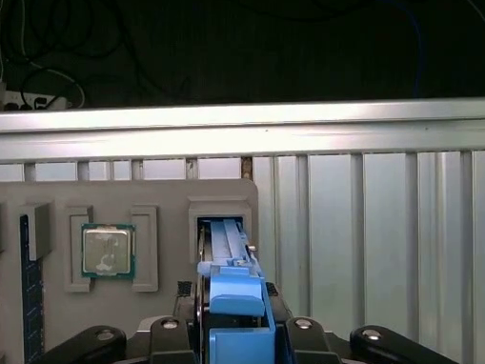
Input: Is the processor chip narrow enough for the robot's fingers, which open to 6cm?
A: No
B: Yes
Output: B
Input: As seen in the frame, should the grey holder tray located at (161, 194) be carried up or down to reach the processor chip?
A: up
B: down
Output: B
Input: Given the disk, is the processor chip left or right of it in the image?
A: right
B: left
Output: B
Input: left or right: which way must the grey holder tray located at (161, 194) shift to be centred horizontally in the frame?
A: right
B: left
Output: A
